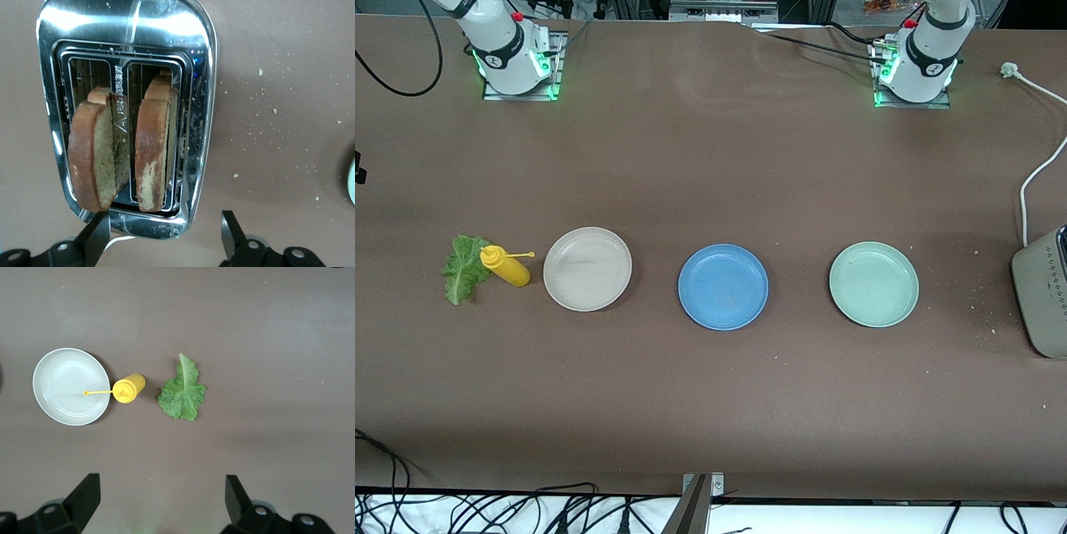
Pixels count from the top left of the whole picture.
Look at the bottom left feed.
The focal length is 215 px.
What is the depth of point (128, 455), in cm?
60.4
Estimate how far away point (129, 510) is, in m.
0.642
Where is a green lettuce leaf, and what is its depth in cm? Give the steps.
Location: (182, 392)
Edge pixels: (171, 416), (197, 368)
Size in pixels = √((197 − 171)² + (416 − 368)²) = 55 px
True size ≈ 14.1 cm
Depth = focal length × true size / size in pixels = 215 × 14.1 / 55 = 55.1 cm
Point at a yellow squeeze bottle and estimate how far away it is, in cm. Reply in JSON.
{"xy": [128, 387], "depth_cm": 41.1}
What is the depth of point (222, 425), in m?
0.580
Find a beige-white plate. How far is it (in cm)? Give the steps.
Location: (67, 386)
Edge pixels: (71, 348), (71, 425)
Size in pixels = 425 − 348 = 77 px
True size ≈ 19.8 cm
Depth = focal length × true size / size in pixels = 215 × 19.8 / 77 = 55.3 cm
